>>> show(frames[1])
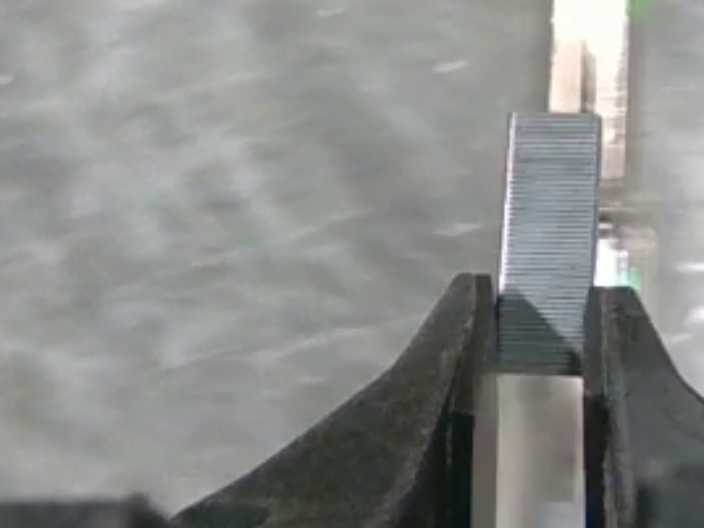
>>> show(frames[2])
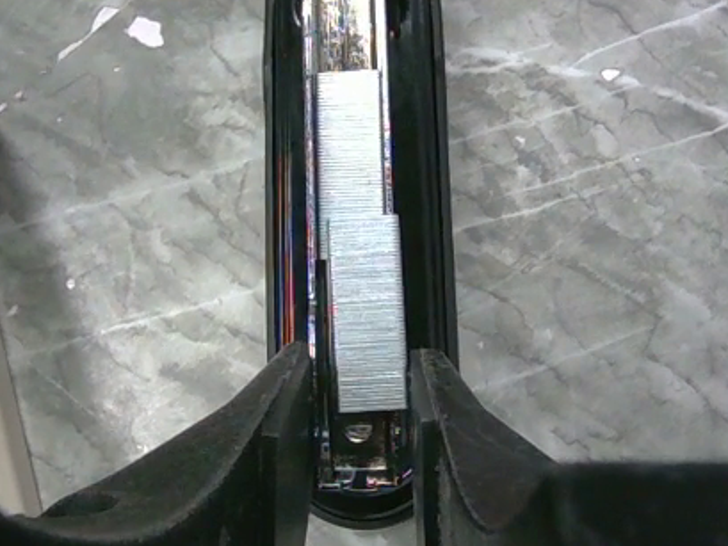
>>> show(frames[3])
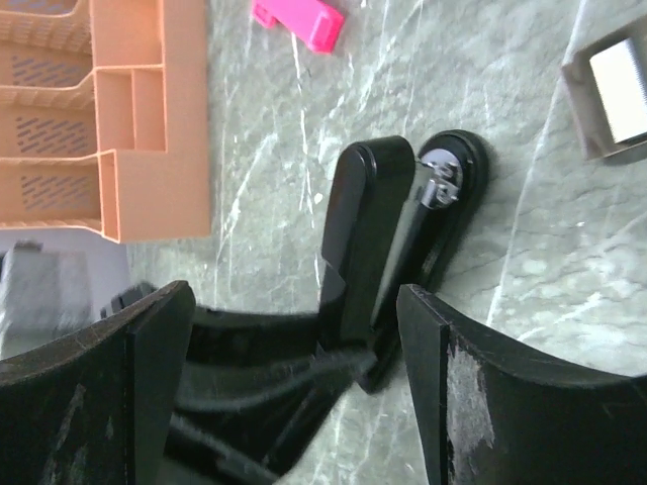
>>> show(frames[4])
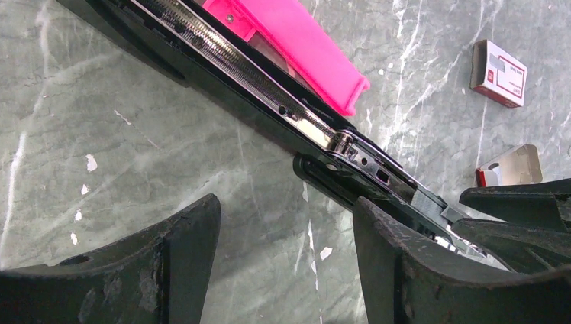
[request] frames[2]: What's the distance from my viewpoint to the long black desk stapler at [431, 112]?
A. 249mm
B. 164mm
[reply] B
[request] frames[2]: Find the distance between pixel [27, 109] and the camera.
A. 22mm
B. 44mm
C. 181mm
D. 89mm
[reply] C
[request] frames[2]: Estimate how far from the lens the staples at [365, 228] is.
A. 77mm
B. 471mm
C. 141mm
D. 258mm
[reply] C
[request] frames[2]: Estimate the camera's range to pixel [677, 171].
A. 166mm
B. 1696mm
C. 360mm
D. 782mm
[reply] A
